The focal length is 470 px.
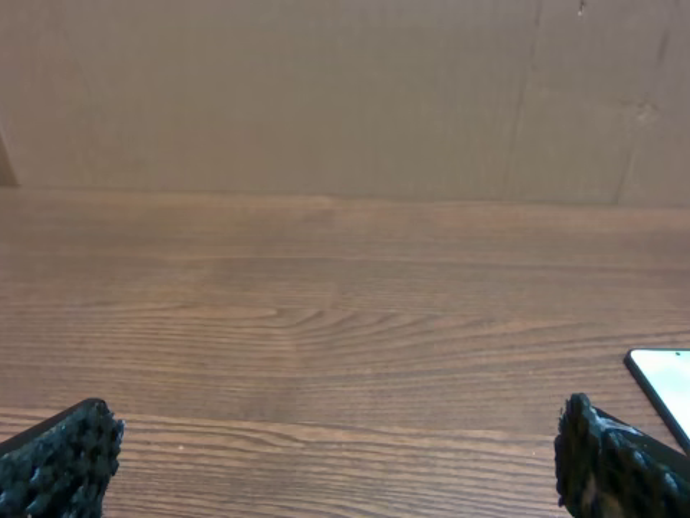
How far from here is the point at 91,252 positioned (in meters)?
0.496

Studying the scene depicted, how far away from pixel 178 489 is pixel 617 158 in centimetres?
59.6

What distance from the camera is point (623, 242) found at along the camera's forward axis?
51.4 cm

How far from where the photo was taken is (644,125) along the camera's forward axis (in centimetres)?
55.9

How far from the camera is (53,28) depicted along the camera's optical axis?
21.62 inches

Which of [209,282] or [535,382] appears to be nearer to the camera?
[535,382]

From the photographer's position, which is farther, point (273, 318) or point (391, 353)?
point (273, 318)

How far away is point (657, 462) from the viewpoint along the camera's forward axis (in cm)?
6.9

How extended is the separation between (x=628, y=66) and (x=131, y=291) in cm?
58.7

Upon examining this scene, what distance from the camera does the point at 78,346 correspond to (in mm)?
366

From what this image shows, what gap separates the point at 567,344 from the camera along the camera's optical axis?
0.367 meters

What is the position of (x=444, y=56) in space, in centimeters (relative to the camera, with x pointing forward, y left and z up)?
(53.6, -11.5, 23.2)

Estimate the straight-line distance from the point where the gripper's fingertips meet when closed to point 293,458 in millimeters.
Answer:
204

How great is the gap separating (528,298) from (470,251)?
0.093 meters

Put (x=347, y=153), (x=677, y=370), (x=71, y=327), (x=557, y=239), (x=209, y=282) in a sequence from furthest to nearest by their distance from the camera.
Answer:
(x=347, y=153) > (x=557, y=239) > (x=209, y=282) > (x=71, y=327) > (x=677, y=370)

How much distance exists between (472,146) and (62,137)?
53.6 cm

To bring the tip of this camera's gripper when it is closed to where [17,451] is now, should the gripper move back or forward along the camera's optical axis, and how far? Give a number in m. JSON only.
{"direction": "back", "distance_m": 0.026}

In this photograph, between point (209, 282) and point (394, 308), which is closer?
point (394, 308)

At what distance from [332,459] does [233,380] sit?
0.318ft

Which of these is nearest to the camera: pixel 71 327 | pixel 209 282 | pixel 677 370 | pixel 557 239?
pixel 677 370

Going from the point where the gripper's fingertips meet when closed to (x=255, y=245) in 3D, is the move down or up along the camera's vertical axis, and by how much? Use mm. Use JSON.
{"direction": "up", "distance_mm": 49}

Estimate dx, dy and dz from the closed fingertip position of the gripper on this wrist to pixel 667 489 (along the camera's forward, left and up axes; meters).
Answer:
(-0.029, -0.048, 0.001)

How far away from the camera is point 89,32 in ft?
1.801

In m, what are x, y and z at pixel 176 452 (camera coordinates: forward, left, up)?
(0.281, 0.102, -0.117)

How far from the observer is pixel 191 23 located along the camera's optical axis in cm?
53.6

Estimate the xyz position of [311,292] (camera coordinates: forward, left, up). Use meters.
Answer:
(0.429, 0.031, -0.031)

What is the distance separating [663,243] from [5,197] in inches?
32.36
